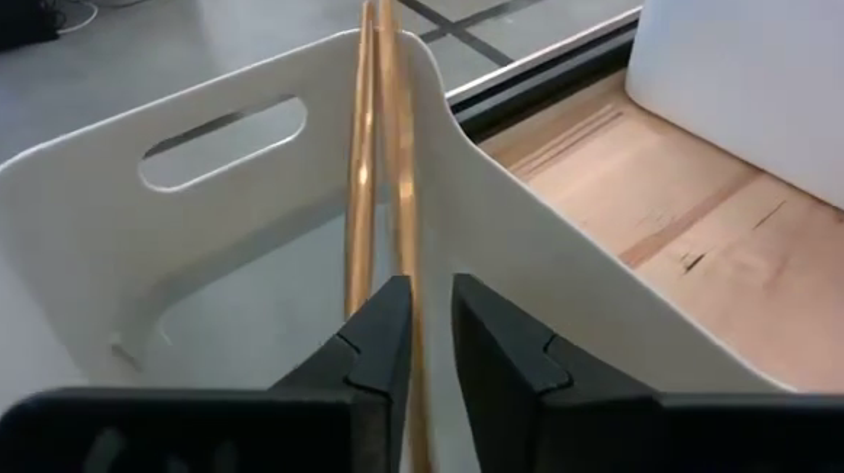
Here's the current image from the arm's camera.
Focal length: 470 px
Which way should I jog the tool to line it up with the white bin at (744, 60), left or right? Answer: Right
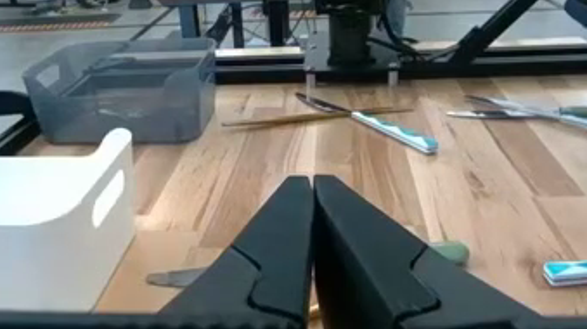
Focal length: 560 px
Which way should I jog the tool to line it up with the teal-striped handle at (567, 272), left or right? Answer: Right
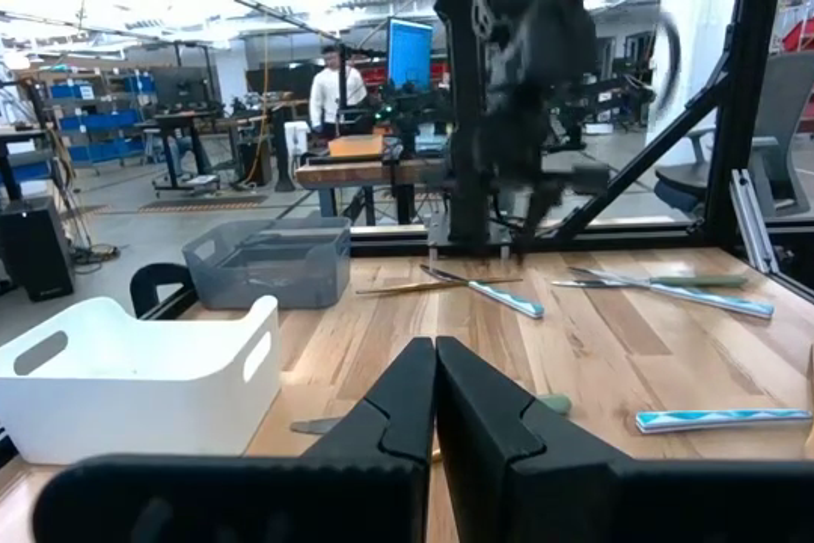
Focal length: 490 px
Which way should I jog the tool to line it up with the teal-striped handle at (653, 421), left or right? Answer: Right
